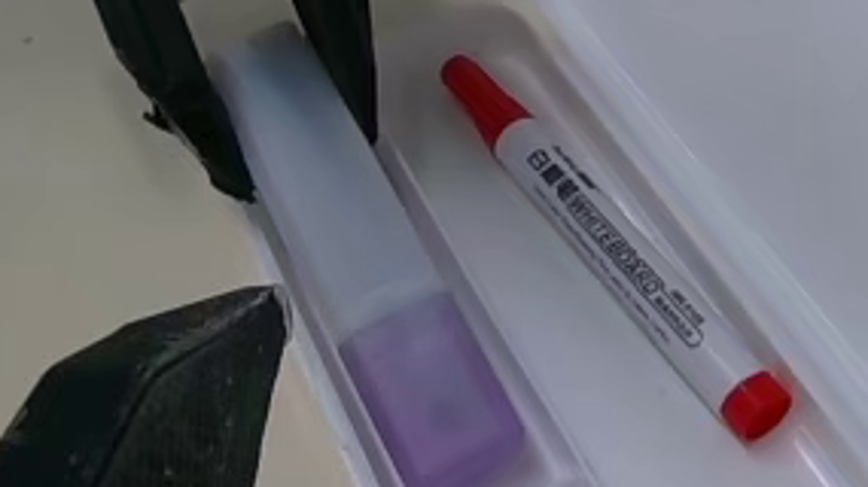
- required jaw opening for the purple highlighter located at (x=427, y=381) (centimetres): 2.9
